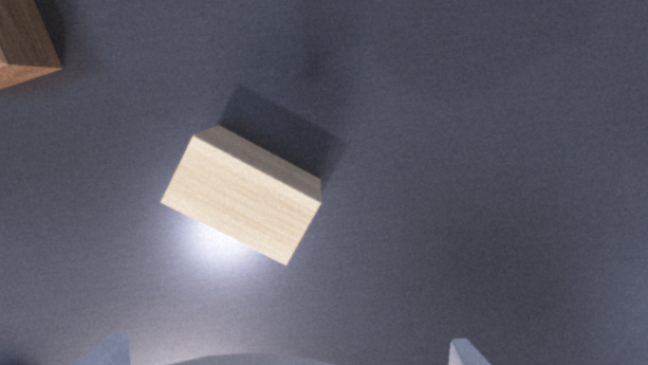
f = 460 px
Q: How far away does the block at pixel (244, 193) sit from the point where this was shot in mm? Leave out the unit.
A: 235
Q: pixel (191, 221) further than 460 millimetres from cam
A: nope
Q: Depth estimate for pixel (364, 87), please. (Unit: mm) Leave out the unit.
A: 285
Q: how far pixel (364, 87) from pixel (632, 364)
(Unit: mm) Leave out the unit.
A: 277
Q: Range to pixel (376, 274) in mm? Leave out the unit.
A: 311
Q: Please report the distance between the lens and pixel (632, 364). (Unit: mm) Leave out the unit.
A: 328
Q: What's the distance between pixel (376, 274) and pixel (277, 220) in mm? Leave out the unit.
A: 104
